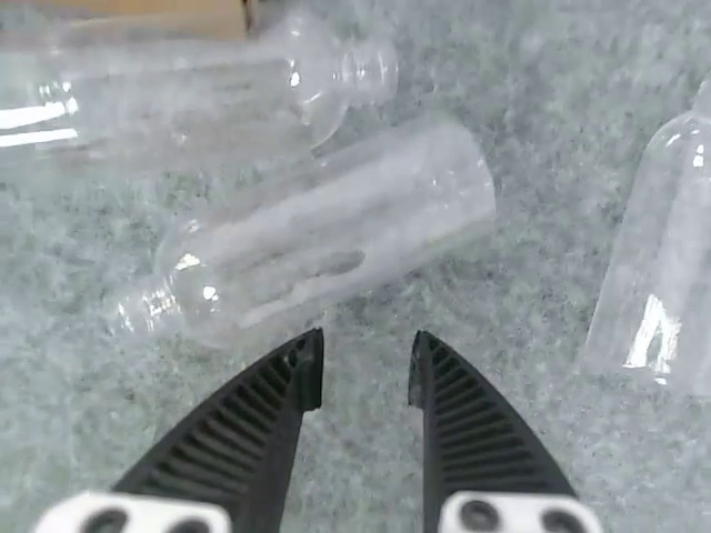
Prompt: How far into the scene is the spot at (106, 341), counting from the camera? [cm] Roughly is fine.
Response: 16

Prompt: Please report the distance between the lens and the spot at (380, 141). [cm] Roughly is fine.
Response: 17

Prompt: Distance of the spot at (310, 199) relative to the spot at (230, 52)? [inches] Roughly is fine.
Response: 2

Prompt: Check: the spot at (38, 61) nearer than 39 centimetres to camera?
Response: Yes

